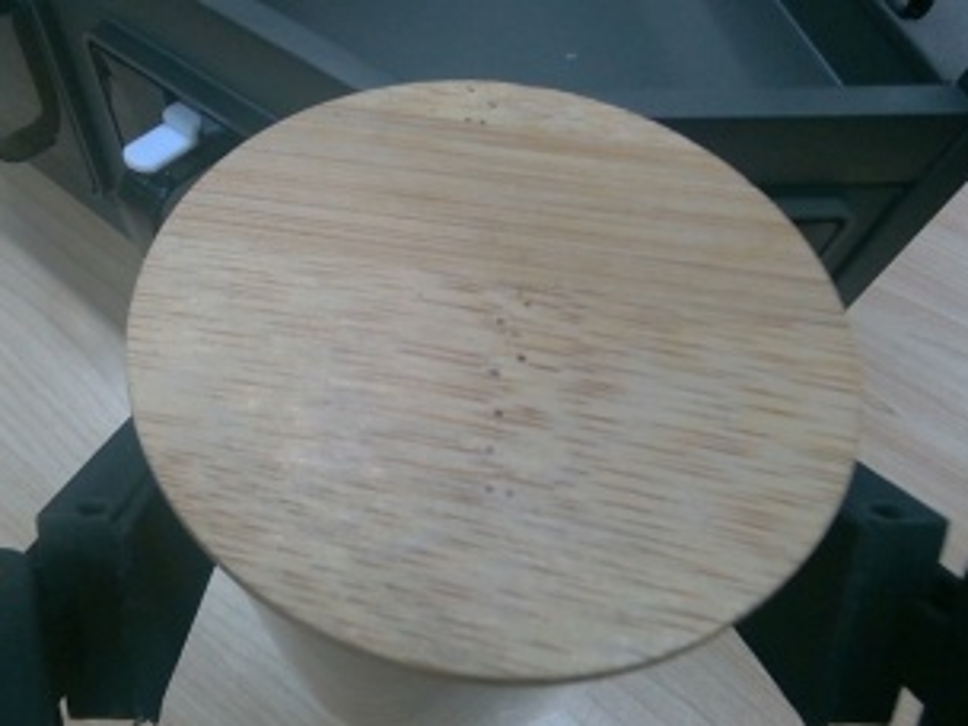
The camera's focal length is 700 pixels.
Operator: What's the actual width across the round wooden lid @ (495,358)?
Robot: 0.06m
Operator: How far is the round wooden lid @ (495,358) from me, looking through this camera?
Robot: 0.06m
